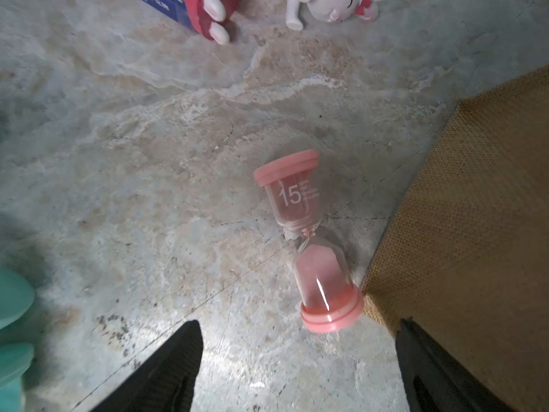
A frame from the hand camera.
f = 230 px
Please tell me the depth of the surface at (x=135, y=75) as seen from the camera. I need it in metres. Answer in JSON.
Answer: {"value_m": 0.165}
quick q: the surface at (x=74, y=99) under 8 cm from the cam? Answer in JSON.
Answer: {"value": false}
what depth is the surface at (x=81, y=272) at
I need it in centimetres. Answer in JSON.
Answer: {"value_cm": 16.8}
